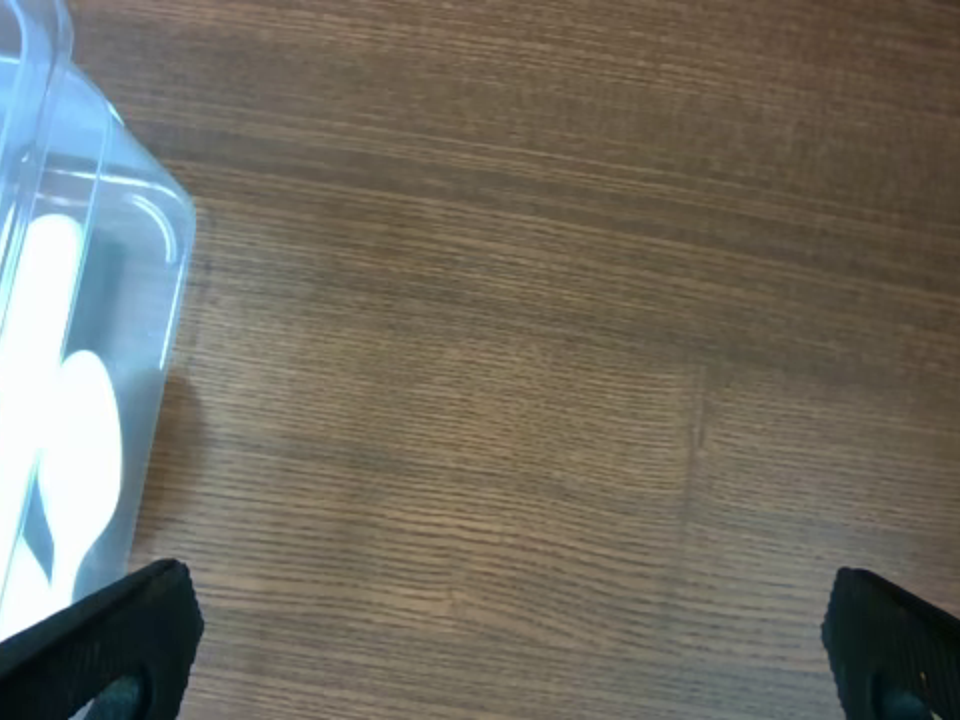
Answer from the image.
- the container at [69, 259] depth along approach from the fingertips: 14 cm
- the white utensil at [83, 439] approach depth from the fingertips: 10 cm
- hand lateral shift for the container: Left: 15 cm
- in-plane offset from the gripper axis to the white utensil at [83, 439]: Left: 13 cm, down: 3 cm
